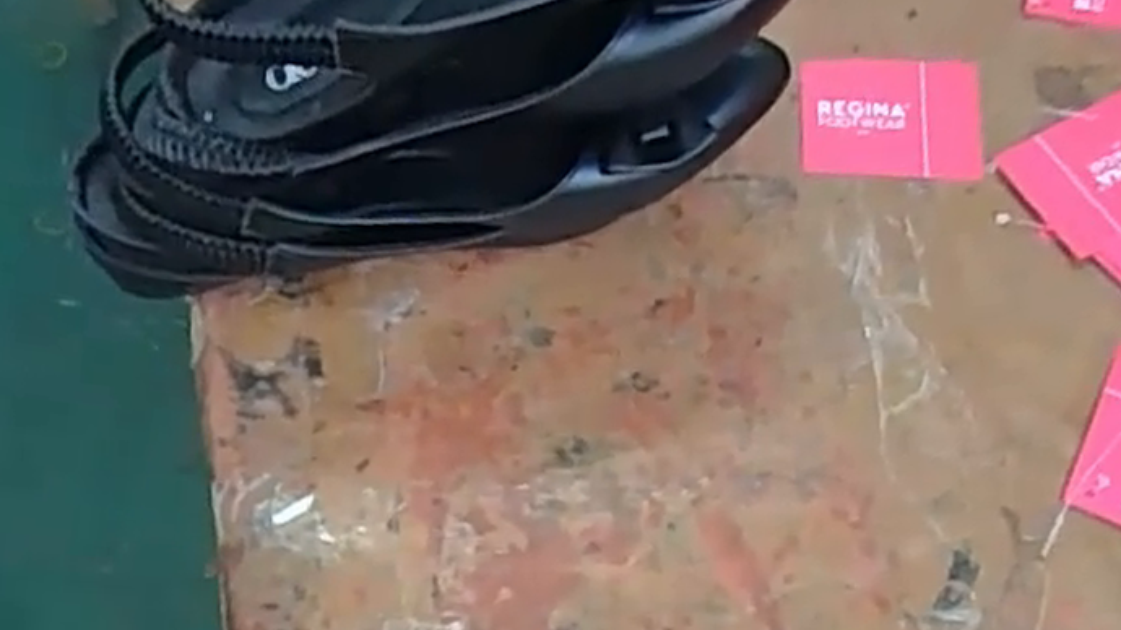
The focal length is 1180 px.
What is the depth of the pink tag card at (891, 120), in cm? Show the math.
Edges: (799, 116), (981, 121)
Actual size ≈ 7.4 cm
Size in the image = sqrt((981 - 799)^2 + (121 - 116)^2) = 182 px
Distance = focal length * actual size / size in the image = 1180 * 7.4 / 182 = 48.0 cm
